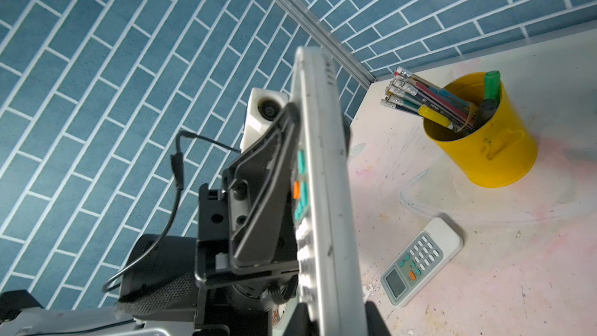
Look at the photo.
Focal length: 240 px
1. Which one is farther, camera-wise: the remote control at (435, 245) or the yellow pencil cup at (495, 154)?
remote control
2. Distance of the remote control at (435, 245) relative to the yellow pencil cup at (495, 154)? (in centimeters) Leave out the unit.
14.1
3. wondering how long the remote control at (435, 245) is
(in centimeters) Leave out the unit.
13.4
